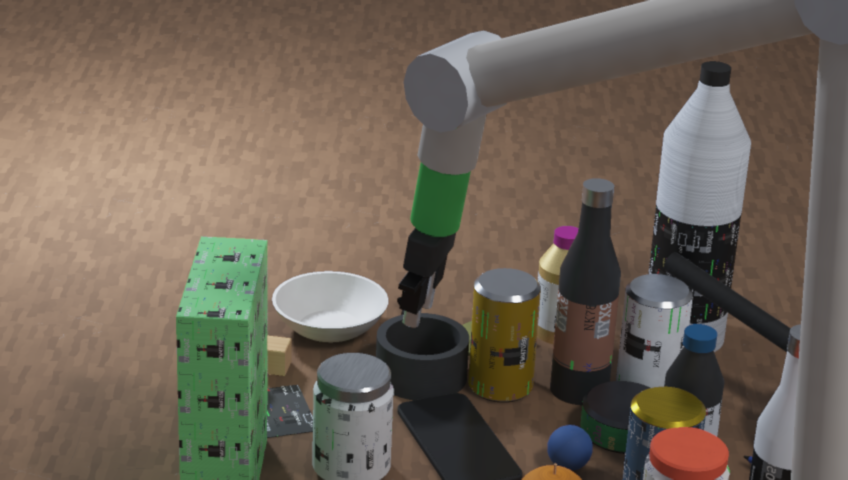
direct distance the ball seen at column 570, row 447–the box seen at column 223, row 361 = 1.2 feet.
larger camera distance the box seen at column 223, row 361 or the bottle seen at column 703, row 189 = The bottle.
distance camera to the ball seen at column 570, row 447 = 5.5 feet.
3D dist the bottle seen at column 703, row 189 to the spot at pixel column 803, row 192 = 1.6 feet.
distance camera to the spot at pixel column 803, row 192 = 7.5 feet.
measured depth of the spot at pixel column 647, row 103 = 8.3 feet.
